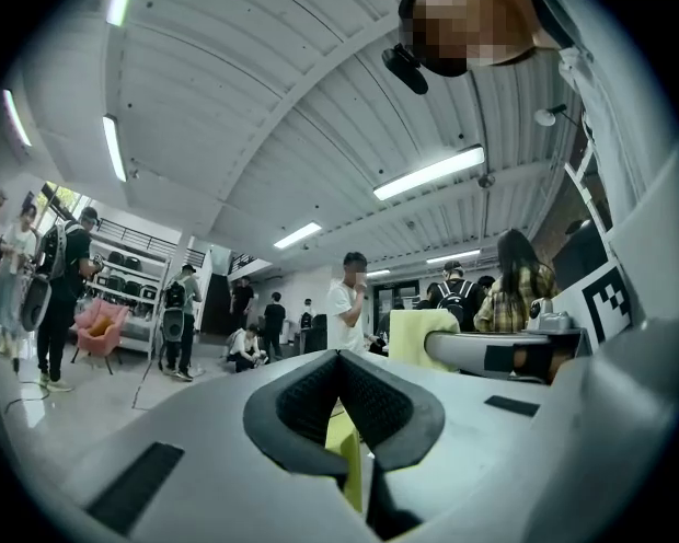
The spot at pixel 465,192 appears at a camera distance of 189.1 centimetres.
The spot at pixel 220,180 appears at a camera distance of 198.2 centimetres.
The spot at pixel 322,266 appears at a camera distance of 520.6 centimetres.
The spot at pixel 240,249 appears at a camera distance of 387.5 centimetres.
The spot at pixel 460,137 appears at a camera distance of 128.0 centimetres.
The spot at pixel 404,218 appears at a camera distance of 287.1 centimetres.
